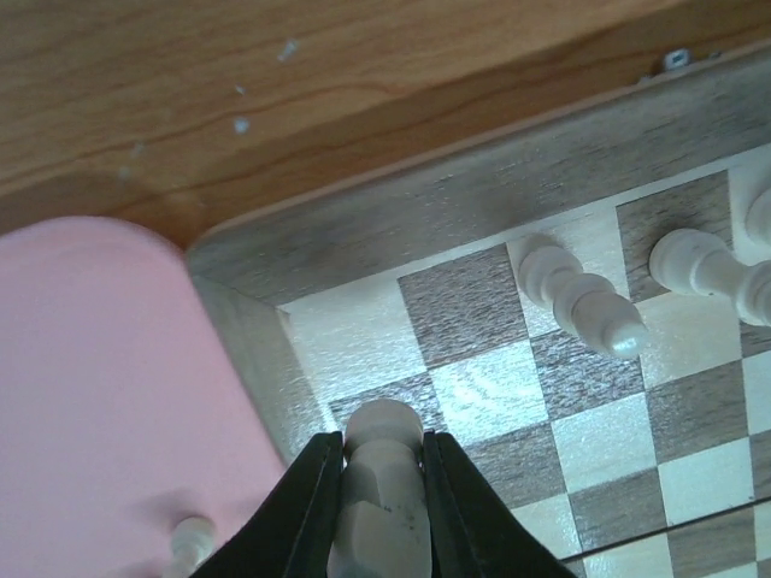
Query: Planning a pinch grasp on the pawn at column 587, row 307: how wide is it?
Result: 1.4 cm
